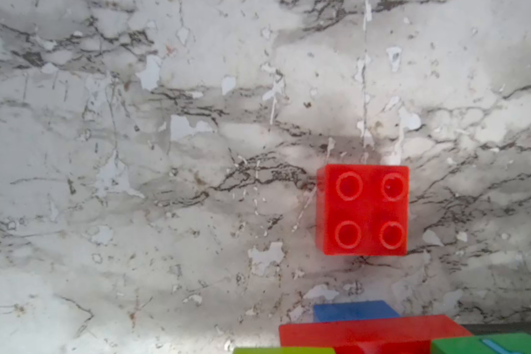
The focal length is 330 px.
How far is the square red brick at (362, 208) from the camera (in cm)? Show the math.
Actual size ≈ 3.0 cm
Edges: (362, 255), (363, 165)
Size in pixels = √((363 - 362)² + (255 - 165)²) = 90 px
Depth = focal length · actual size / size in pixels = 330 · 3.0 / 90 = 11.0 cm
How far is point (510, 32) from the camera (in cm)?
13.8
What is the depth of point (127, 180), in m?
0.132
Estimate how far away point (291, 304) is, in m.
0.139
